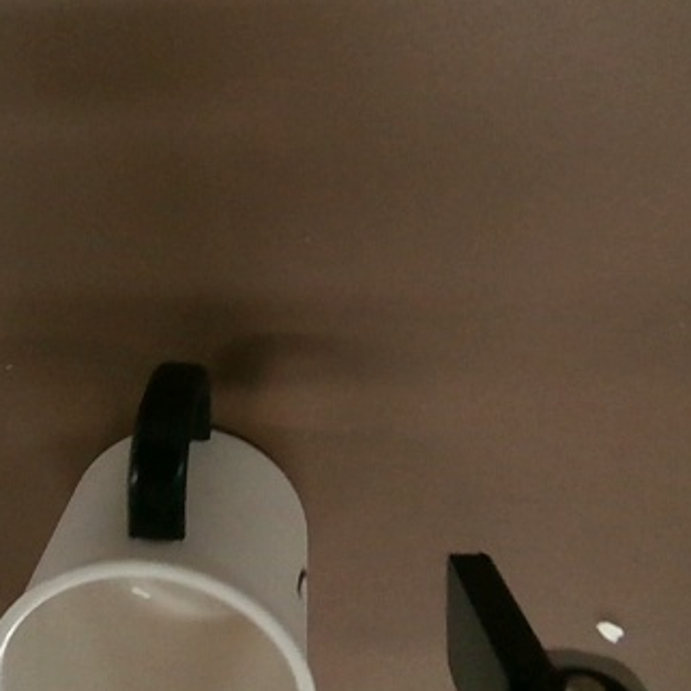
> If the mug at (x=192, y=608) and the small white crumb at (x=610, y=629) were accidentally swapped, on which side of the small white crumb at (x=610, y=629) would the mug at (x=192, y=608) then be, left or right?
Right
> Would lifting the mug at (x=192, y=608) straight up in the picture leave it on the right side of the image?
No
